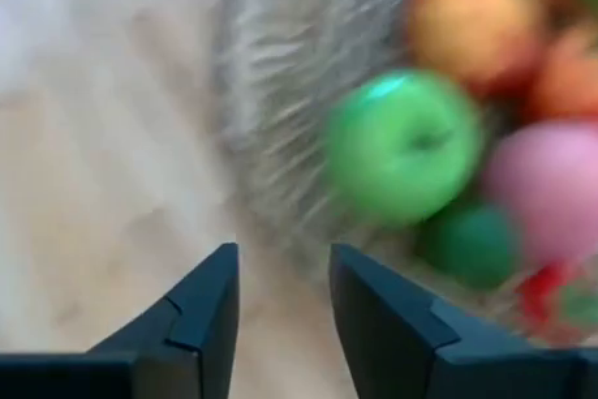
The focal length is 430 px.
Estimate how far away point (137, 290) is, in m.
0.273
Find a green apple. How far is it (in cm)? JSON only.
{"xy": [403, 133], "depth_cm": 20.6}
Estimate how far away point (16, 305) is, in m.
0.272
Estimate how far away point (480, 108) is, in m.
0.241
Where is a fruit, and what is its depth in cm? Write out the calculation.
Pixel: (474, 9)
Opposite edges: (407, 29), (543, 29)
Span in the image = 543 - 407 = 136 px
Actual span ≈ 7.1 cm
Depth = focal length × actual span / span in the image = 430 × 7.1 / 136 = 22.4 cm
